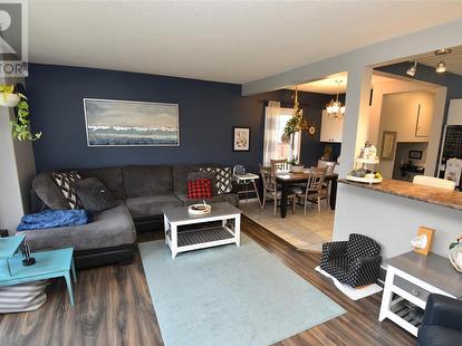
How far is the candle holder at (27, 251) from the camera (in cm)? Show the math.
Edge pixels: (22, 241), (33, 264)
True span ≈ 22.8 cm
Span in the image = √((33 − 22)² + (264 − 241)²) = 25 px
Focal length ≈ 250 px
Distance = focal length × true span / span in the image = 250 × 22.8 / 25 = 228.0 cm
